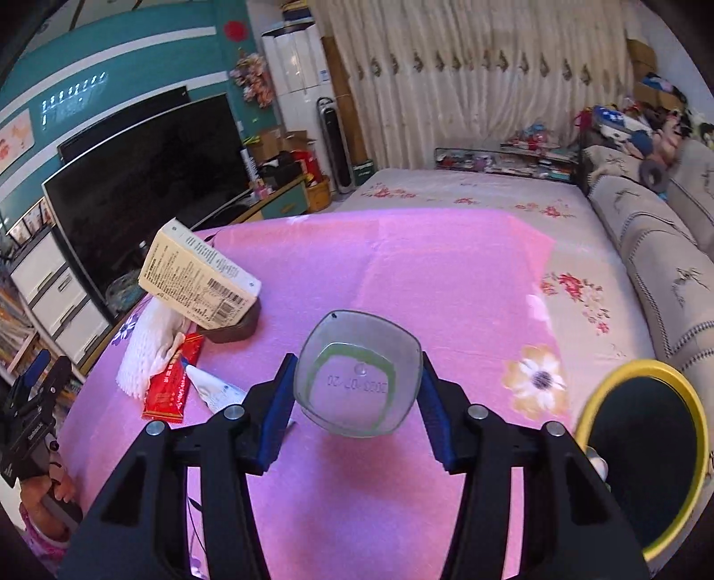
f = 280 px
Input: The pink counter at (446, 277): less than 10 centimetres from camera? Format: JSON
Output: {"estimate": false}
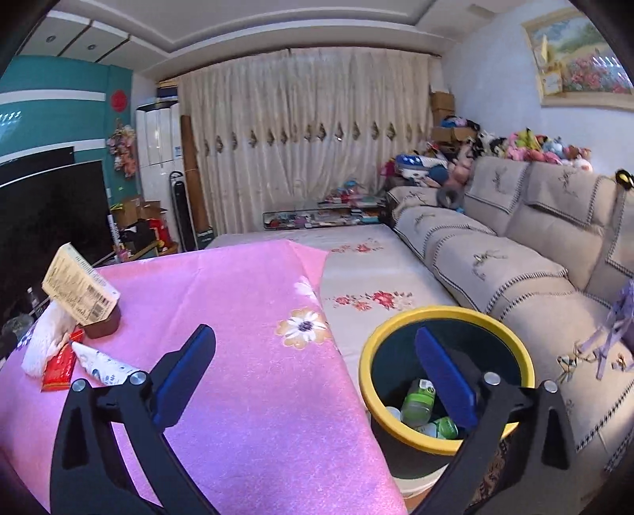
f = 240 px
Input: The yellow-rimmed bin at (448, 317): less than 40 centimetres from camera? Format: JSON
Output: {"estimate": true}
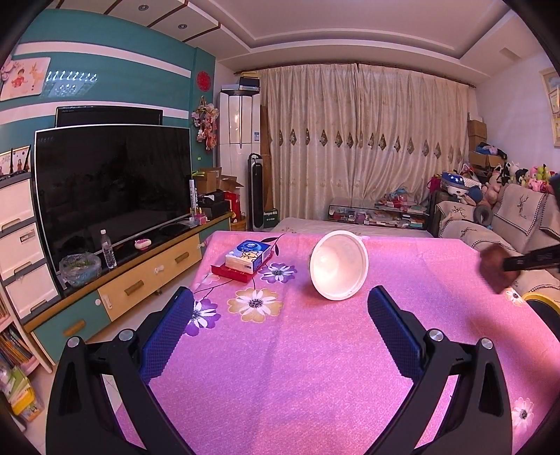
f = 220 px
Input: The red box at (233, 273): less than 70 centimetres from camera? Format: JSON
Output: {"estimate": true}
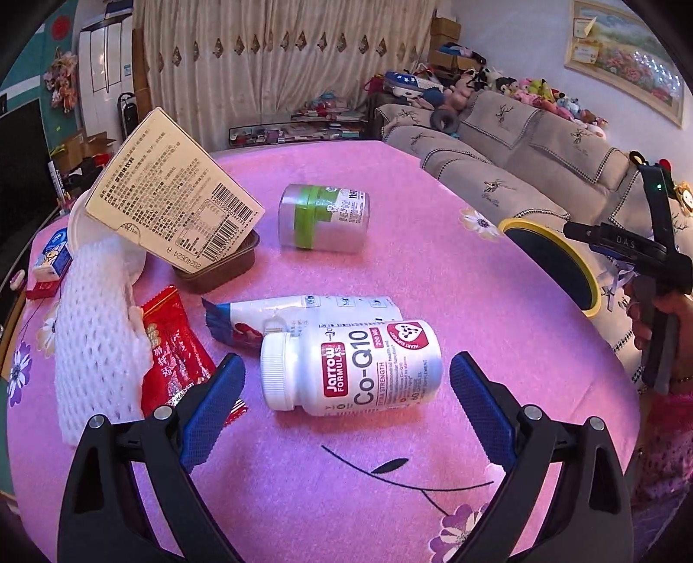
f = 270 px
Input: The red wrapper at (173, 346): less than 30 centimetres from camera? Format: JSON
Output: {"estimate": true}
